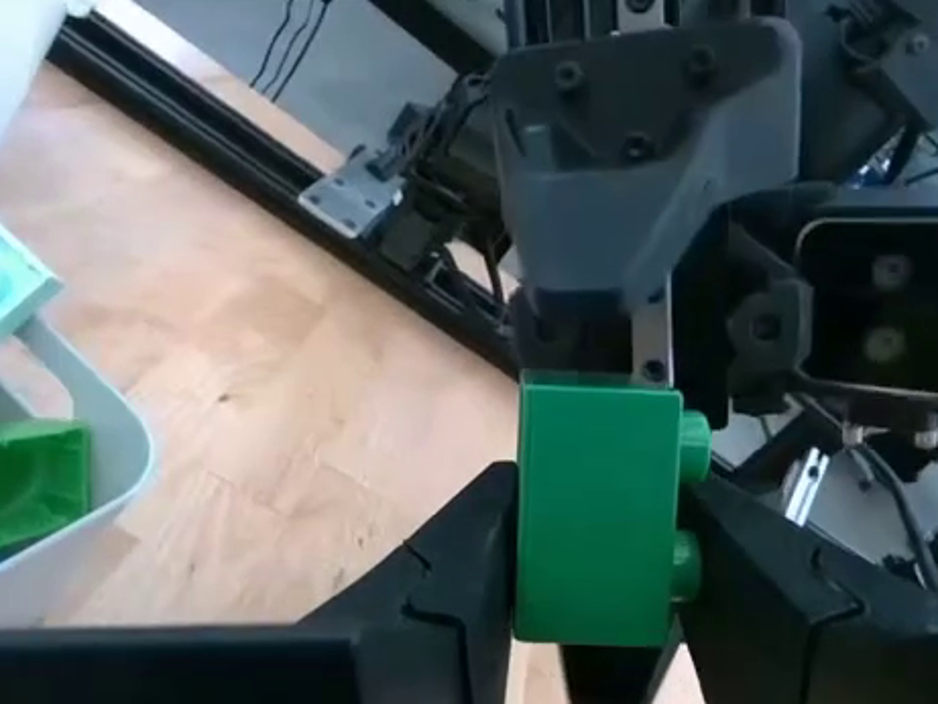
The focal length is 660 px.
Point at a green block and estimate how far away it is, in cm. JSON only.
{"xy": [605, 511], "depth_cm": 8.5}
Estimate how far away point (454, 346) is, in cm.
51.9
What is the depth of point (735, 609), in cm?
7.5
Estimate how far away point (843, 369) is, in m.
0.161
